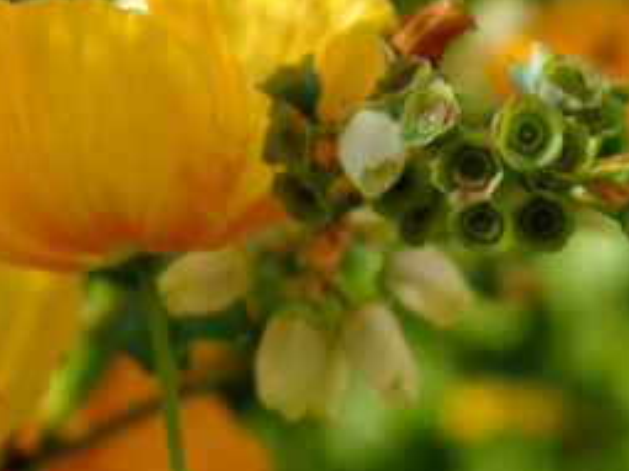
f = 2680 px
In the real world, how wide is the white flower bud seen at column 381, row 351 in millimetres? 6 mm
How long is the white flower bud seen at column 381, row 351, measured along its longest visible side in millimetres? 12 mm
